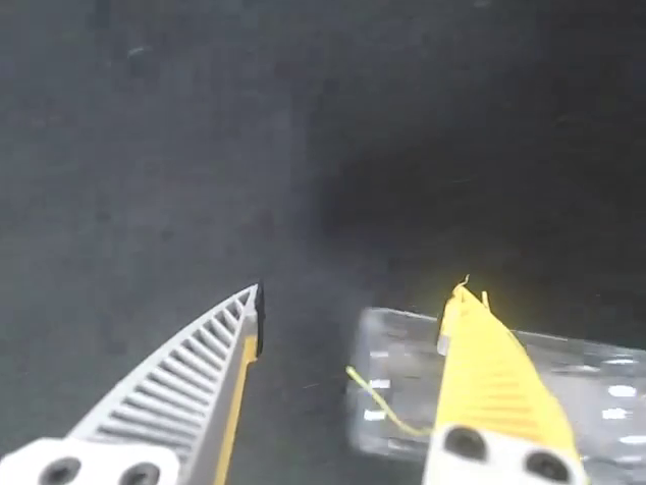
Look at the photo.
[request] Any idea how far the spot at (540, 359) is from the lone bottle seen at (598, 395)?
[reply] 23 millimetres
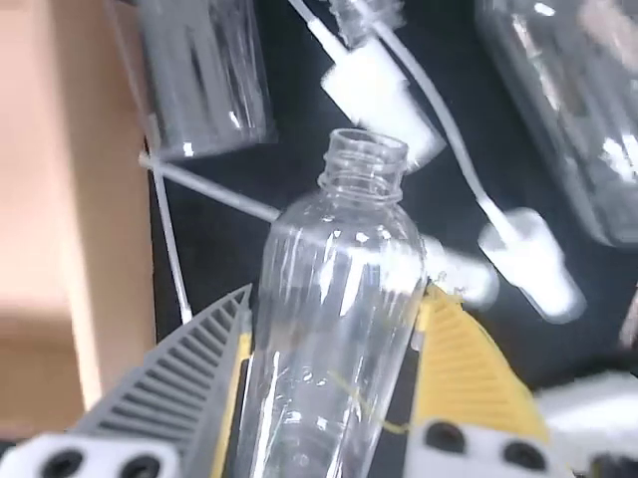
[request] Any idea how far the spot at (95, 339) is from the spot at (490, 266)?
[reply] 160 millimetres
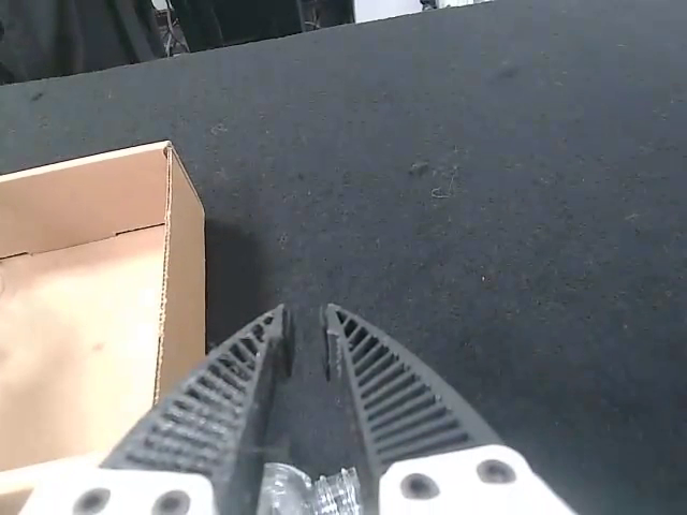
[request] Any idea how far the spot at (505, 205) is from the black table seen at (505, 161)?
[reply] 34 millimetres
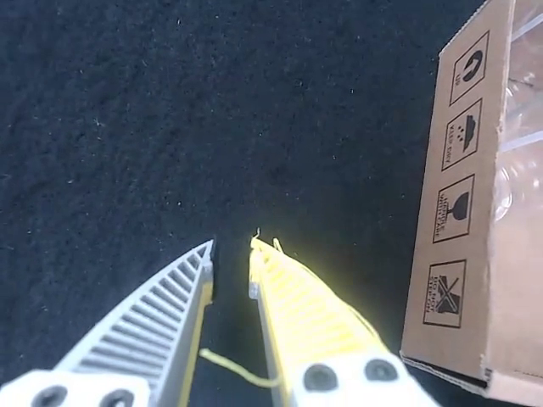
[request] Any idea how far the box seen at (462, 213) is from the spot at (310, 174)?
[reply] 62 millimetres
